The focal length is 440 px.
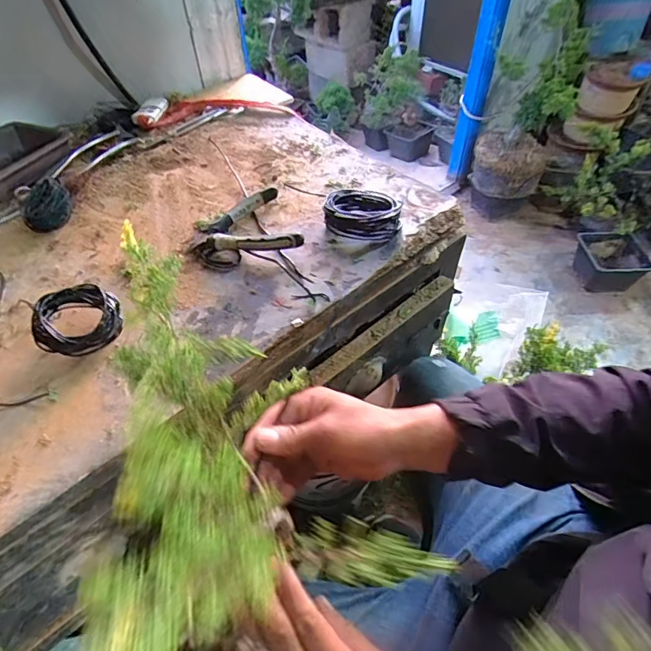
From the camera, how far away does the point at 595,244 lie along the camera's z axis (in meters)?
1.398

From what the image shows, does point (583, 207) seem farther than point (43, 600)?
Yes

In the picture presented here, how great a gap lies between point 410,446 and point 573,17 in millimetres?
1499

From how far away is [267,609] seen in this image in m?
0.299

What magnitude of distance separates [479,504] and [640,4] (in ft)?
5.425

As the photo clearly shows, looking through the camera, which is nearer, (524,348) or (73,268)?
(73,268)

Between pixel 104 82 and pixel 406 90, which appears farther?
pixel 406 90

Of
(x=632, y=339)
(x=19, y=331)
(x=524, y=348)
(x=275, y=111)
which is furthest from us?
(x=632, y=339)

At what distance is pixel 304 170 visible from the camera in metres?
0.650

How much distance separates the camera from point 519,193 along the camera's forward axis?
1511mm

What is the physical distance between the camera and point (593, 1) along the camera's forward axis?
1.192 metres

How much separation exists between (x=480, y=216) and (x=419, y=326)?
3.741ft

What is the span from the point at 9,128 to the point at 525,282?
4.411ft

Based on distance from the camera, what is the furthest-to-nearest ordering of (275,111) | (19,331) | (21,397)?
1. (275,111)
2. (19,331)
3. (21,397)

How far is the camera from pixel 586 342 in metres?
1.243

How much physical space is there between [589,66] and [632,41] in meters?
0.375

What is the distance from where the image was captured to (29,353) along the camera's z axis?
0.452m

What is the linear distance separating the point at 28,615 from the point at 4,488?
0.518 feet

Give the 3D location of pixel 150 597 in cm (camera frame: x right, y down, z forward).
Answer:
(-6.1, 9.5, 15.4)

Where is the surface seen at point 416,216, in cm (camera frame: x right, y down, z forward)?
(11.7, -14.1, 56.8)

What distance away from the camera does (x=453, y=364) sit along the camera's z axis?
707mm

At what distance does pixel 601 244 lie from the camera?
139.8 cm

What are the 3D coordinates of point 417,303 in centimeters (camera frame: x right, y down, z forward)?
(11.8, -2.8, 57.1)
